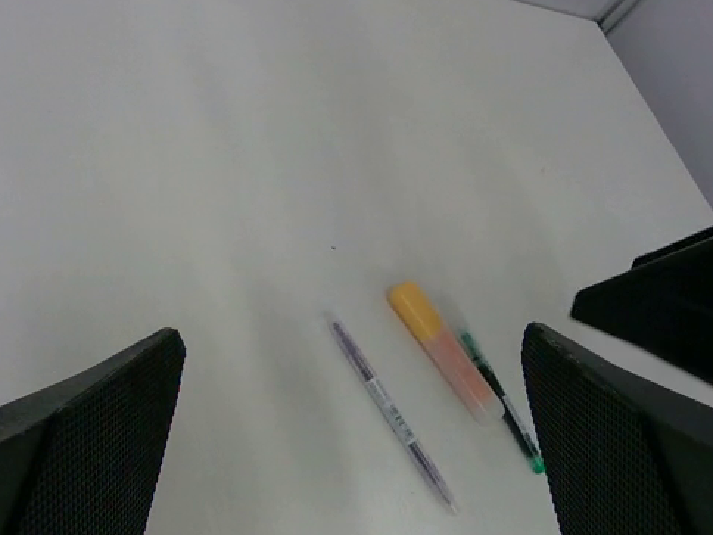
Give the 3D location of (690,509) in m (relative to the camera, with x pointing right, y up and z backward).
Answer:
(0.043, -0.031, -0.074)

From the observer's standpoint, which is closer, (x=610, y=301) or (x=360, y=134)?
(x=610, y=301)

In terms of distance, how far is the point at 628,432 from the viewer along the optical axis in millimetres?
90

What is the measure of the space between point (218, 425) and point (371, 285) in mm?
154

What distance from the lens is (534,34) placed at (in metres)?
0.740

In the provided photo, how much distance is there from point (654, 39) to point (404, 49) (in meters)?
0.478

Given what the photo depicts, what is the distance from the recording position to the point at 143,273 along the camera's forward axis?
35.3 centimetres

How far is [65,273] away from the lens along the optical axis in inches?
13.07

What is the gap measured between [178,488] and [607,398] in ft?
0.873

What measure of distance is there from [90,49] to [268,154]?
0.148 metres

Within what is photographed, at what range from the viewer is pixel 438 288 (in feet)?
1.494

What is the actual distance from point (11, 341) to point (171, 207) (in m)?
0.129

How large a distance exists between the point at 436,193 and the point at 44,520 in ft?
1.476

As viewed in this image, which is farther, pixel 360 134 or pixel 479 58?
pixel 479 58

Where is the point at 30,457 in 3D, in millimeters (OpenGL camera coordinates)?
(-46, -27, -81)

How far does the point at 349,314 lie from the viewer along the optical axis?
1.334 feet

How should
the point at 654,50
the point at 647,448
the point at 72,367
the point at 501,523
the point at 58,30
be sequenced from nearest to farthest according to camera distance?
the point at 647,448
the point at 72,367
the point at 501,523
the point at 58,30
the point at 654,50

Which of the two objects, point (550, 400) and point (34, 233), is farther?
point (34, 233)

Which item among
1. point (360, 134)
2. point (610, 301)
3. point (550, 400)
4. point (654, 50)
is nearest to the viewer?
point (550, 400)

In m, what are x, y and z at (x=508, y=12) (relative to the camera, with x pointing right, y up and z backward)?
(0.196, 0.328, -0.739)

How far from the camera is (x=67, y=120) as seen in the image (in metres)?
0.380

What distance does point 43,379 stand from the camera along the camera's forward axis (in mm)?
301

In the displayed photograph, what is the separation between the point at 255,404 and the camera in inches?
13.60
